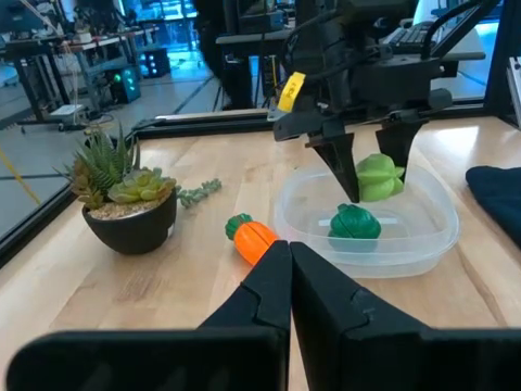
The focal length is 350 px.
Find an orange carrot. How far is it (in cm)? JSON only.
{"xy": [253, 239], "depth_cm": 34.4}
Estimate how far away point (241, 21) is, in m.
1.147
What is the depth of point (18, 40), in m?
3.577
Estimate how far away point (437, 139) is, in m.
0.601
